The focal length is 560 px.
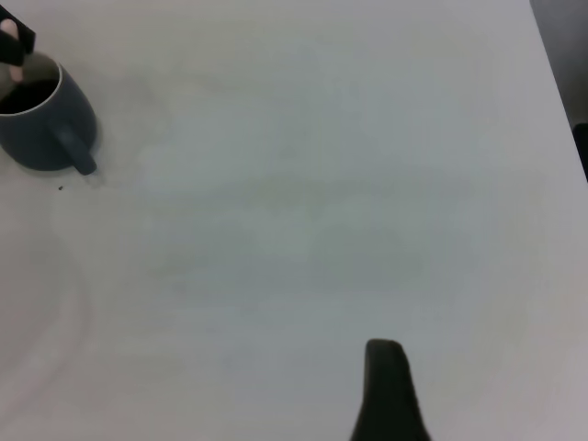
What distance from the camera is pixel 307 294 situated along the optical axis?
0.501 metres

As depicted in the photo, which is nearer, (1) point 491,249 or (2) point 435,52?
(1) point 491,249

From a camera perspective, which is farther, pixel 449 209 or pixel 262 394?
pixel 449 209

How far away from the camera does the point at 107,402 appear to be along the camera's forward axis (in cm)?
45.5

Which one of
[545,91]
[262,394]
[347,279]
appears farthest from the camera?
[545,91]

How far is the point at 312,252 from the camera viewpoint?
0.521 m

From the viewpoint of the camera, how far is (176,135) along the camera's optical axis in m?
0.583

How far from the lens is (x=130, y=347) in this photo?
1.564 feet

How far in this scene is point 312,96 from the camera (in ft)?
1.999

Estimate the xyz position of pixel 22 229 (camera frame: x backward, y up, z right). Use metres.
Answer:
(-0.531, -0.004, -0.251)

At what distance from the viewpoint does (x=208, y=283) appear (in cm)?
50.5

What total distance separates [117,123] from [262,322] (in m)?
0.268

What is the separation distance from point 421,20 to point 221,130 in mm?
279

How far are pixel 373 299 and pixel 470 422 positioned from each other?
0.408 feet

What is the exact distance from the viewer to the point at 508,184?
0.558 meters

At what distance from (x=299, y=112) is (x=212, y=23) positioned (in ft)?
0.548

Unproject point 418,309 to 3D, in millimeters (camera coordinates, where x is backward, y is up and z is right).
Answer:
(-495, -74, 114)

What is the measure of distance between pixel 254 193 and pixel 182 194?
0.070 meters

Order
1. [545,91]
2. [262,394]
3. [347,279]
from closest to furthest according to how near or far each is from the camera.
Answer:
[262,394]
[347,279]
[545,91]

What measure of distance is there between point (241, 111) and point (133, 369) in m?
0.286

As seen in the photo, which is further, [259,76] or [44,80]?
[259,76]

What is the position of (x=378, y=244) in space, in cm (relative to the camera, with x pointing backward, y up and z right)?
(-52.5, -1.8, 8.4)

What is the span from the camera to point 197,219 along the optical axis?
1.760 feet
